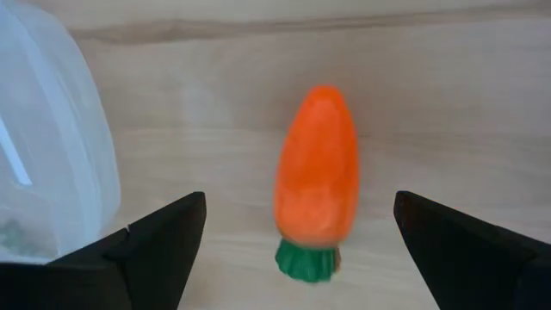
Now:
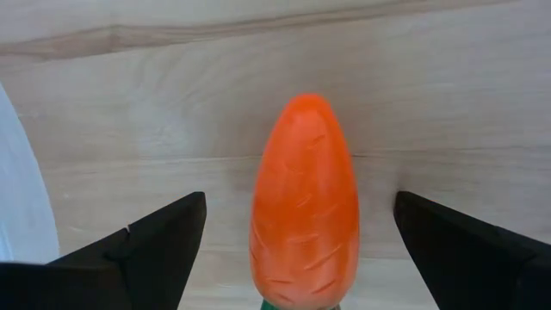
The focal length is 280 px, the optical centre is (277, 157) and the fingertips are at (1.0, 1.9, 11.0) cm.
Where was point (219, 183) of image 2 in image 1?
[251, 150]
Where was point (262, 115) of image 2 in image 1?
[287, 99]
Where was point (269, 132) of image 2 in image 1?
[292, 112]
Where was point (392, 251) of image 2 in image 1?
[384, 214]
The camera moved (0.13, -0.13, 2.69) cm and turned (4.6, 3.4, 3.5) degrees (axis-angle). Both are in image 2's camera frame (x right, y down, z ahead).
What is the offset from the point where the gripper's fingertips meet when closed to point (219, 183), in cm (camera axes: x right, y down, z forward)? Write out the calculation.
Match in image 1: (251, 150)
Lens distortion: small
With the camera's turn undone = (251, 150) rotated by (-4.6, -3.4, -3.5) degrees = (234, 175)
Disparity in x = 234 - 219 = 15 px
Pixels from centre = 234 - 277 = -43 px
Depth = (focal length * move right - pixels from centre * move ahead) / disparity = (280 * 0.13 - (-43) * 2.69) / 15 = (36.4 - (-115.67)) / 15 = 152.07 / 15 = 10.1 cm
Right of the camera = (x - centre x) * depth / focal length = (219 - 277) * 10.1 / 280 = -2.1 cm
Down from the camera = (y - centre y) * depth / focal length = (183 - 157) * 10.1 / 280 = 0.9 cm
Offset = (right, down, depth) - fingertips = (-2.1, 0.9, 10.1) - (1.0, 1.9, 11.0) = (-3.1, -1.0, -0.9) cm
If I closed now, would that point be between the fingertips? maybe
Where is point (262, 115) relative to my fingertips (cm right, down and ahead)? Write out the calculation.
Match in image 1: (287, 99)
Lens distortion: small
With the camera's turn undone = (287, 99) rotated by (-4.6, -3.4, -3.5) degrees = (268, 122)
Disparity in y = 122 - 115 = 7 px, too small to triangulate
Depth: about 9.8 cm
Right of the camera = (x - centre x) * depth / focal length = (262 - 277) * 9.8 / 280 = -0.5 cm
Down from the camera = (y - centre y) * depth / focal length = (115 - 157) * 9.8 / 280 = -1.5 cm
Offset = (right, down, depth) - fingertips = (-0.5, -1.5, 9.8) - (1.0, 1.9, 11.0) = (-1.5, -3.4, -1.2) cm
If I closed now, would that point be between the fingertips? no
